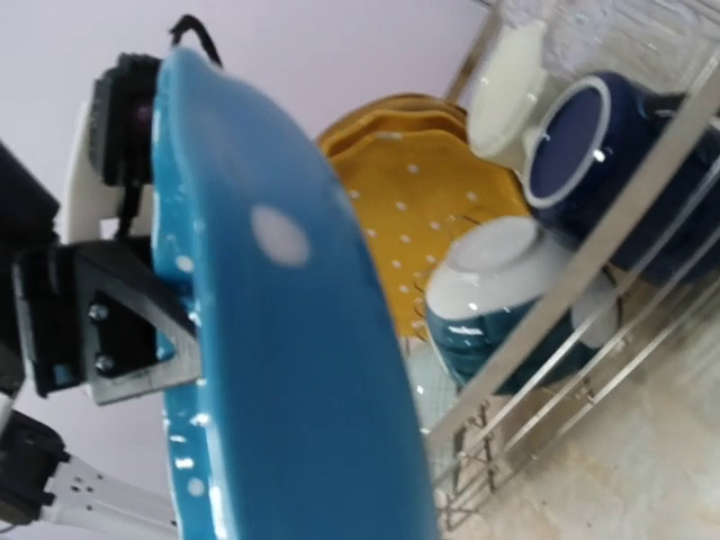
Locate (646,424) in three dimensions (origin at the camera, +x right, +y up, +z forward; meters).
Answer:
(0.165, -0.087, 0.298)

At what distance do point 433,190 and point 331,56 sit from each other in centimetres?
39.5

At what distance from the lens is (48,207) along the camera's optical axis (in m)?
0.283

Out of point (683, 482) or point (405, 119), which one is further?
point (405, 119)

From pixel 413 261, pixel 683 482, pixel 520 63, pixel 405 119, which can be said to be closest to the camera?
pixel 683 482

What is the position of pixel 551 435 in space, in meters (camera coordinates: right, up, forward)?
(0.137, -0.114, 0.377)

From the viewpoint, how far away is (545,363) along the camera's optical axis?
286mm

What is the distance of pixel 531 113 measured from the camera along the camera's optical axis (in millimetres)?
333

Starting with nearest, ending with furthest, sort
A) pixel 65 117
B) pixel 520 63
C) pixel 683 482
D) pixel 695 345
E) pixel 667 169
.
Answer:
pixel 667 169 → pixel 683 482 → pixel 695 345 → pixel 520 63 → pixel 65 117

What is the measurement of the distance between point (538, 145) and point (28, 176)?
0.272m

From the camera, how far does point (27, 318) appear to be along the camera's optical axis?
0.217 m

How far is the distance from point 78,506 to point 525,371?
442 mm

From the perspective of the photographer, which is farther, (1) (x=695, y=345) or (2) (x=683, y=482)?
(1) (x=695, y=345)

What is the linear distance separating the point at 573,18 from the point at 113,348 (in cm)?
29.2

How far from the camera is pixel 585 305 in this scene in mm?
278

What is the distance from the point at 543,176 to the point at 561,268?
48mm

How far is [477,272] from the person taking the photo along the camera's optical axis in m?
0.301

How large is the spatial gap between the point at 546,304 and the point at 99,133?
20.4 cm

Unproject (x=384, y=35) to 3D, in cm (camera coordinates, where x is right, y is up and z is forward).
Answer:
(4.1, 32.8, 76.6)

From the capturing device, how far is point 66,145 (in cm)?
69.4

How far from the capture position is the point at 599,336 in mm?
292

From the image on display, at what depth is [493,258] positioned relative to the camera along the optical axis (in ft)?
0.997

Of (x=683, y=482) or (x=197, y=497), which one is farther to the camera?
(x=683, y=482)
